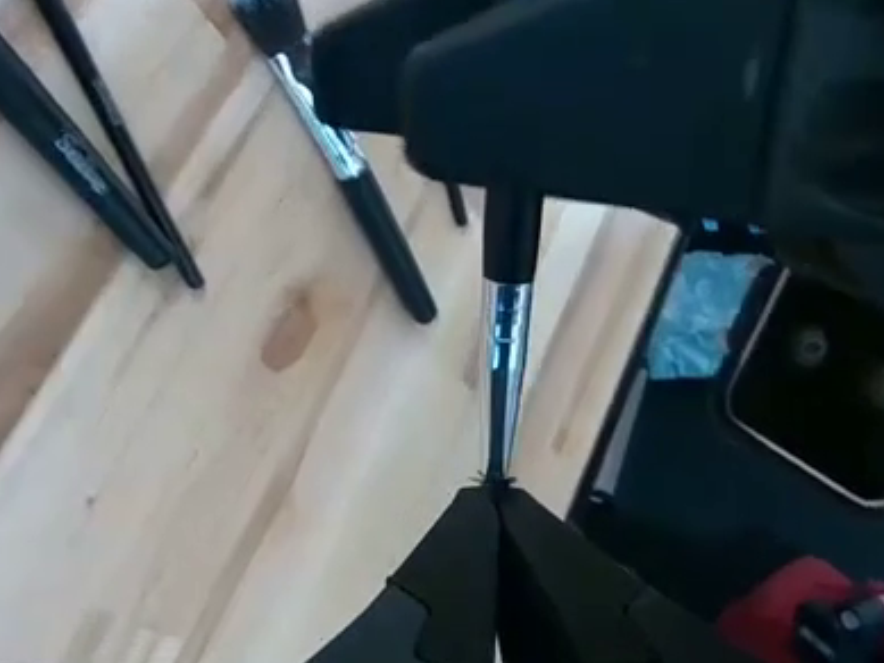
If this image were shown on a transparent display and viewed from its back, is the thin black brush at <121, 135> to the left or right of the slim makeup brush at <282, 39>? right
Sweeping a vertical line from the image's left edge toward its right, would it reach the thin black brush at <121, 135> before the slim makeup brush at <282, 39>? yes
